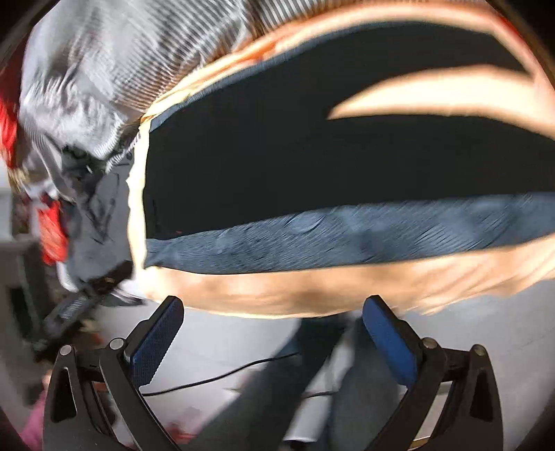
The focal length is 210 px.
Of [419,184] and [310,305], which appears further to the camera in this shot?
[310,305]

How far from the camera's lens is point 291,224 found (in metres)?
0.255

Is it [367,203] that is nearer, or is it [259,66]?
[367,203]

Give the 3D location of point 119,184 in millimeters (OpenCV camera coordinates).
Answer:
(-435, -148, 477)

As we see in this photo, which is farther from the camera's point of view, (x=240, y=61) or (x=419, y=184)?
(x=240, y=61)

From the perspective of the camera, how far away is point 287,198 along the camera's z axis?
0.256m

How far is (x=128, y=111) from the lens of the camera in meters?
0.370

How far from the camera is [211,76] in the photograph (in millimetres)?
325

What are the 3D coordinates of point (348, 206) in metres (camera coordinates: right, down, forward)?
(0.083, -0.032, 0.223)

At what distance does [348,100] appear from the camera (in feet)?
0.713

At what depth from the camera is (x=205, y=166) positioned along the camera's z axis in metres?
0.312

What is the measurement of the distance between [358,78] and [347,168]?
0.135 meters

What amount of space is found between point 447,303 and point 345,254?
150 mm

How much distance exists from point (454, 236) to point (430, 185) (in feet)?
0.203

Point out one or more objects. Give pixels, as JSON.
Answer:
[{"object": "band", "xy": [347, 236]}, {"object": "thin cable", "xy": [223, 375]}]

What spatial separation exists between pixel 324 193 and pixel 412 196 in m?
0.101

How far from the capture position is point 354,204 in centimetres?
22.0

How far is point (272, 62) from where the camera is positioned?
27.0 centimetres
